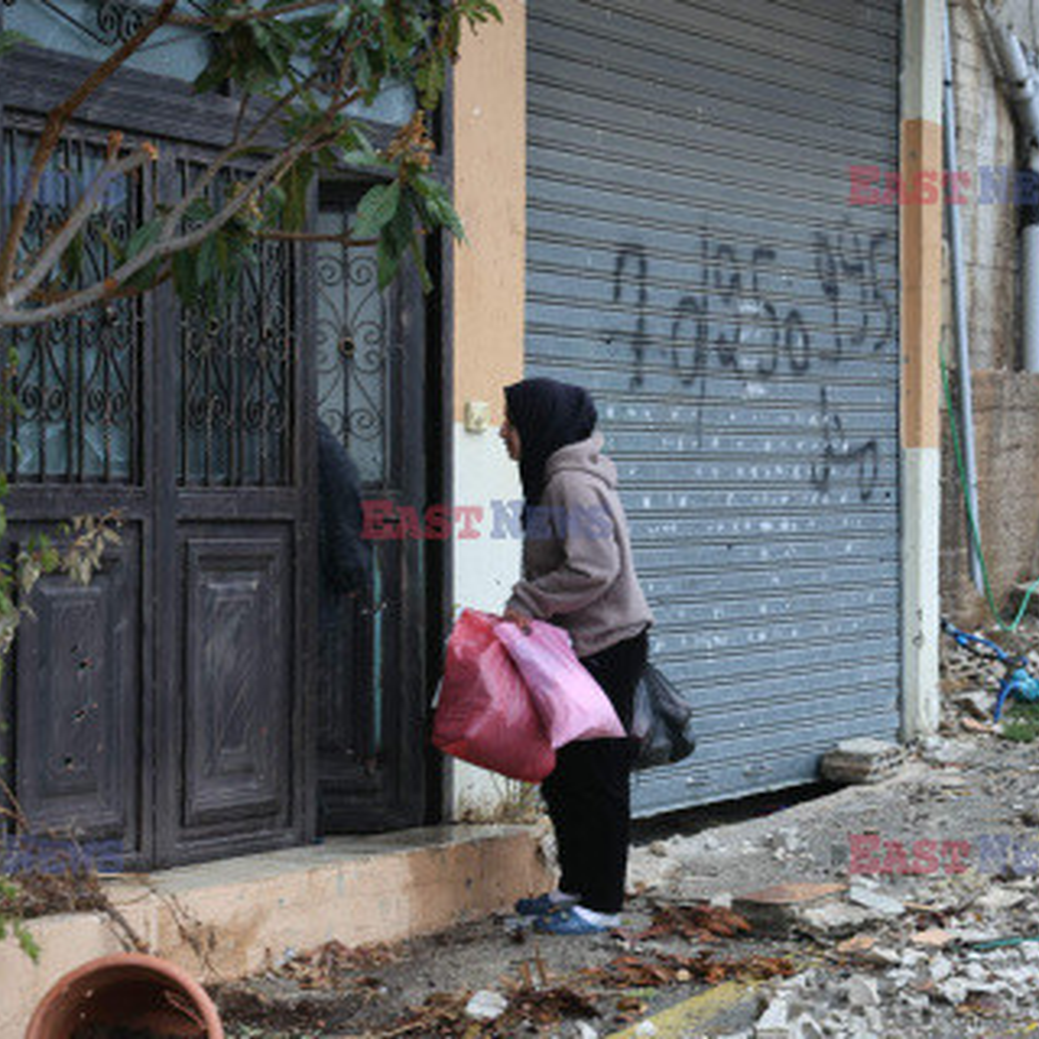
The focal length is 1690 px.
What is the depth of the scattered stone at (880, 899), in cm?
575.4
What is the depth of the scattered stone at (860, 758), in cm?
821.9
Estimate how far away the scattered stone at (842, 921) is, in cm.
550.0
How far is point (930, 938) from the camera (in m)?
5.363
